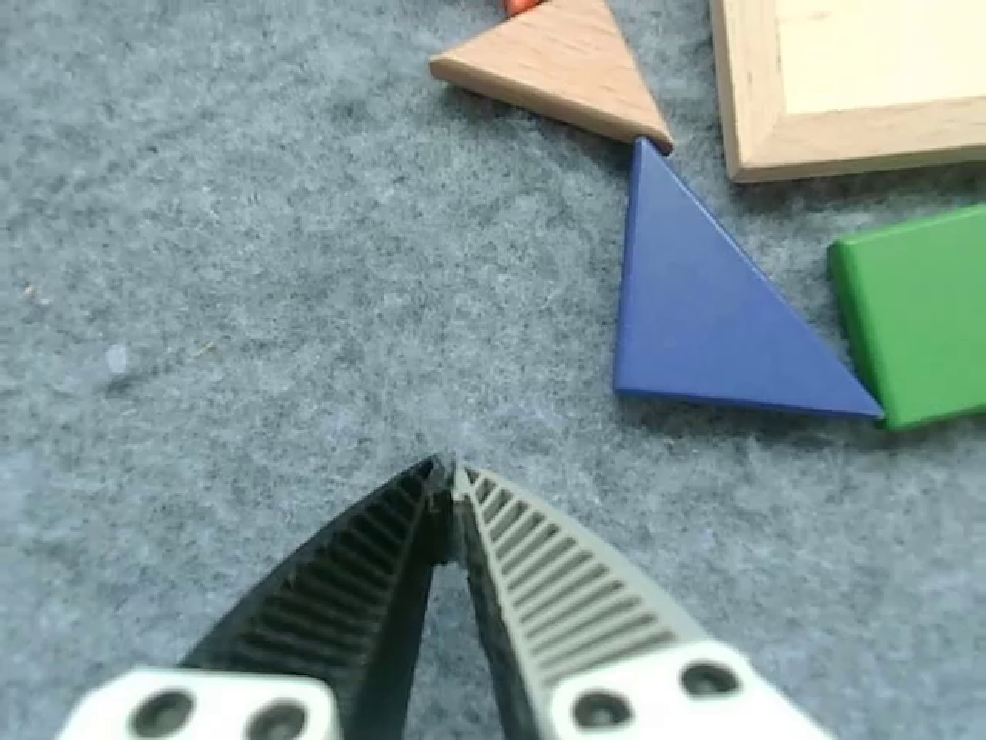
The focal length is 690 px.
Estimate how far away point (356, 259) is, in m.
0.137
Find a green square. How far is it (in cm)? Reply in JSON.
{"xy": [909, 278], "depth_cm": 12.1}
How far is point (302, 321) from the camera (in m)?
0.137
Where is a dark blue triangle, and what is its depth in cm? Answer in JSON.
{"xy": [710, 335], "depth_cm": 12.2}
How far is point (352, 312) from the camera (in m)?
0.136
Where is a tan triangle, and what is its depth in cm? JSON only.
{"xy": [560, 62], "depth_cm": 12.7}
